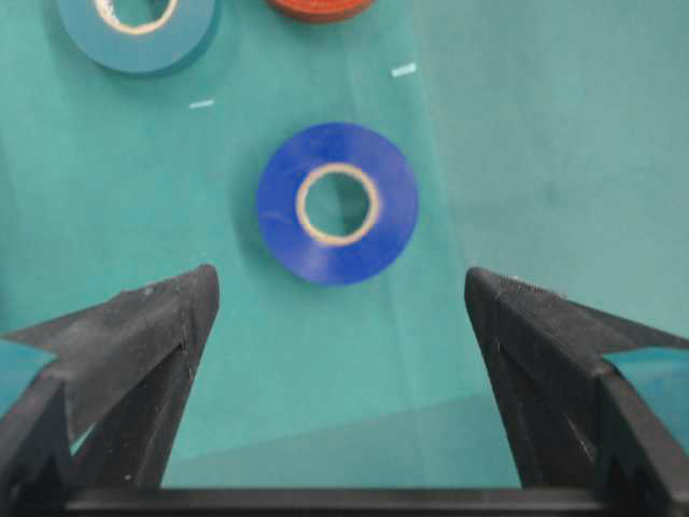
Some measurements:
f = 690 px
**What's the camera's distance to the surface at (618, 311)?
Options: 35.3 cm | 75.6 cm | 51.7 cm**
35.3 cm

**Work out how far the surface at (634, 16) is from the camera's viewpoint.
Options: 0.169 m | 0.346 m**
0.346 m

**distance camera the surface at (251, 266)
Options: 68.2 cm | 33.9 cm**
33.9 cm

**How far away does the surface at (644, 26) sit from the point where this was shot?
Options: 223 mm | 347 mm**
347 mm

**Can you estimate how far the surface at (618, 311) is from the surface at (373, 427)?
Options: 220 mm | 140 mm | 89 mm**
140 mm

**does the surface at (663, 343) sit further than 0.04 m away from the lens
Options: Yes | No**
Yes

